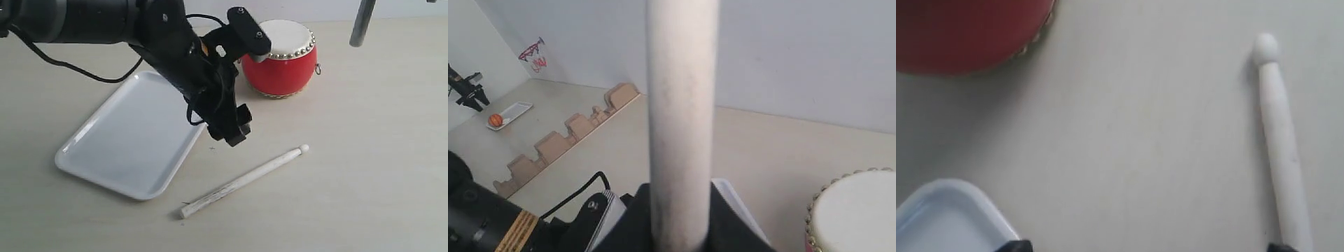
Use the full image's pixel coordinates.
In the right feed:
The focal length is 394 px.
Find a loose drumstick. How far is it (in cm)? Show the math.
Position in the image: (1284, 159)
Edge pixels: (1267, 150), (1297, 145)
Size in the image = √((1297 - 1267)² + (150 - 145)²) = 30 px
Physical size ≈ 1.6 cm
Depth = focal length × physical size / size in the image = 394 × 1.6 / 30 = 21.0 cm
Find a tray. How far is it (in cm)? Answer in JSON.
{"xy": [942, 223], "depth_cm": 24.1}
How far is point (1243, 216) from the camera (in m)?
0.213
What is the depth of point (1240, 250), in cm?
21.1
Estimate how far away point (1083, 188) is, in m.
0.230
